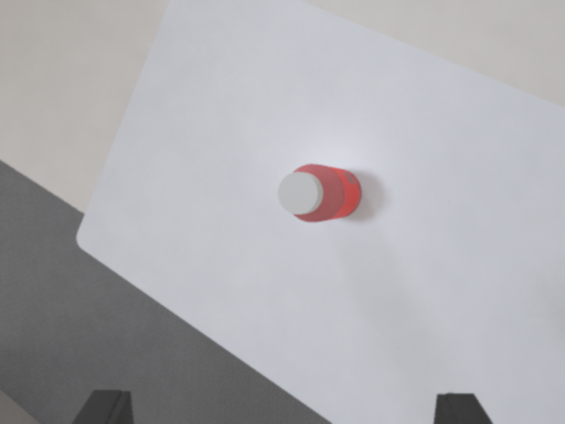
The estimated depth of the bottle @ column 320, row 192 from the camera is 35.6 centimetres.
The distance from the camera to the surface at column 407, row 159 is 43.2 centimetres.
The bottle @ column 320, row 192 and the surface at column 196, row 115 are 20.5 centimetres apart.
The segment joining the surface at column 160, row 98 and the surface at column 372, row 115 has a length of 22.2 centimetres.
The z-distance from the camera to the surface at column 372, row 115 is 44.2 centimetres.
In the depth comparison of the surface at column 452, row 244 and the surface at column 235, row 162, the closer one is the surface at column 452, row 244.
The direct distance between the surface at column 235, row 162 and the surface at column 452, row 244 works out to 21.5 centimetres.
